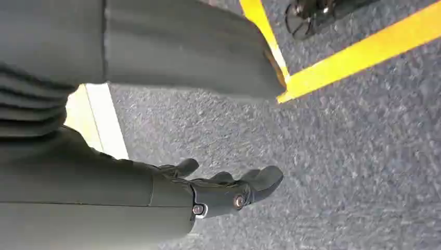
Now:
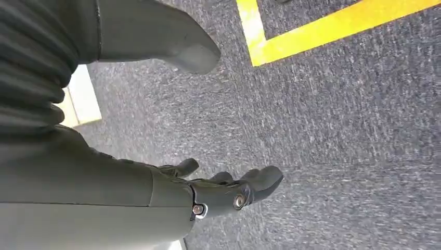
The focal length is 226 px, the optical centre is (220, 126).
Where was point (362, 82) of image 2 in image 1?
[404, 108]
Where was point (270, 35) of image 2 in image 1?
[293, 70]
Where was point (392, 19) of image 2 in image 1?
[427, 40]
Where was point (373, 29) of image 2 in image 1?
[406, 53]
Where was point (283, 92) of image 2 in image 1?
[315, 127]
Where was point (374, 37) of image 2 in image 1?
[410, 61]
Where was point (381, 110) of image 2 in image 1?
[436, 137]
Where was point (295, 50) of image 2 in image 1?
[322, 83]
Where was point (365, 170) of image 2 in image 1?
[428, 208]
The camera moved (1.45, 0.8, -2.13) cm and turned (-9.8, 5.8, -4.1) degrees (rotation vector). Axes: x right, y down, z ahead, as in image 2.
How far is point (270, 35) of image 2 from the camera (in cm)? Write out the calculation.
Match in image 1: (293, 70)
Lens distortion: small
Corrected for the turn = (293, 70) rotated by (9.8, -5.8, 4.1) degrees = (277, 34)
Disparity in x = 277 - 270 = 7 px, too small to triangulate
Depth ~ 60.6 cm
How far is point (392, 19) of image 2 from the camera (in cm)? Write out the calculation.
Match in image 1: (427, 40)
Lens distortion: small
Corrected for the turn = (427, 40) rotated by (9.8, -5.8, 4.1) degrees = (408, 17)
Disparity in x = 408 - 392 = 16 px
Pixels from centre = 408 - 220 = 188 px
Depth = (focal length * move right - pixels from centre * move ahead) / disparity = (226 * 1.45 - 188 * (-2.13)) / 16 = (327.7 - (-400.44)) / 16 = 728.14 / 16 = 45.5 cm
